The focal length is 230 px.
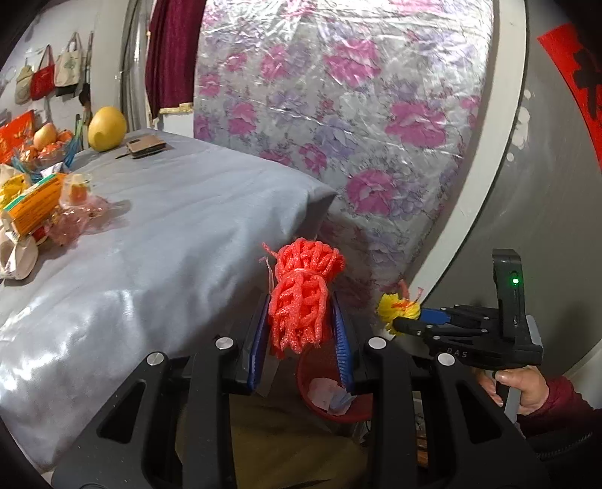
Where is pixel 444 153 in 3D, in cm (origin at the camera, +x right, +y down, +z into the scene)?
(24.2, -14.8, 31.8)

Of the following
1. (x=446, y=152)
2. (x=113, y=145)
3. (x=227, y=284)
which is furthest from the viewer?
(x=113, y=145)

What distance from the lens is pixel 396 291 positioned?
53.2cm

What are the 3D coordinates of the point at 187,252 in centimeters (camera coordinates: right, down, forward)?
(-10.6, 1.1, 19.6)

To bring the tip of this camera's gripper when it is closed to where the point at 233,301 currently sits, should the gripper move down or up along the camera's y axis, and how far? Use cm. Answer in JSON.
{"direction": "down", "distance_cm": 2.1}

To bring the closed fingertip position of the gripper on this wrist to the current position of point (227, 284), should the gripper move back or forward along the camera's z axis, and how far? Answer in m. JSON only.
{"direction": "forward", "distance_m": 0.068}

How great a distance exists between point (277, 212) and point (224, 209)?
6.0 cm

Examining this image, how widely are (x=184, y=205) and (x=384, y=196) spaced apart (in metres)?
0.355

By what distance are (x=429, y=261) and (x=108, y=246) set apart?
61.8 cm

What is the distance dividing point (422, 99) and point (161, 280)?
0.446 metres

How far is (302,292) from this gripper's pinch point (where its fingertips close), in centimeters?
2.8

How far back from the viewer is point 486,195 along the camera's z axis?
0.362 meters

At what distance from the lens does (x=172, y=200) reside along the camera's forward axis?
0.263 m

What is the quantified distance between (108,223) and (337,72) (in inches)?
18.49

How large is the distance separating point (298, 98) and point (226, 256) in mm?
420

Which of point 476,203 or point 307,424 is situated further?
point 476,203

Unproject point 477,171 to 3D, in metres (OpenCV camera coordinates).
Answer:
(0.353, -0.139, 0.354)

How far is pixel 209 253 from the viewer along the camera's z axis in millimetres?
204

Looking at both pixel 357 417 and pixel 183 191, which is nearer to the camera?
pixel 183 191

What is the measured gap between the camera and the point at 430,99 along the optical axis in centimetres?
29.3

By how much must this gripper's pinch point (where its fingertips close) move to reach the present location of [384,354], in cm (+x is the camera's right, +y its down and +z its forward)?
(2.9, 0.5, -6.1)

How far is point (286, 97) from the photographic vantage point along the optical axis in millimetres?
465

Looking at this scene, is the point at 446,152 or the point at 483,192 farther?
the point at 483,192

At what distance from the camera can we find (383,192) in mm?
429

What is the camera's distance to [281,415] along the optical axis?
205 millimetres

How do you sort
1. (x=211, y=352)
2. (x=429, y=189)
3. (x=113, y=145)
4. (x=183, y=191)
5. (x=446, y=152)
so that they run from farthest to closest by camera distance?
(x=113, y=145) → (x=429, y=189) → (x=446, y=152) → (x=183, y=191) → (x=211, y=352)

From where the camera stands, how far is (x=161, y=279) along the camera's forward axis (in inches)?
6.71
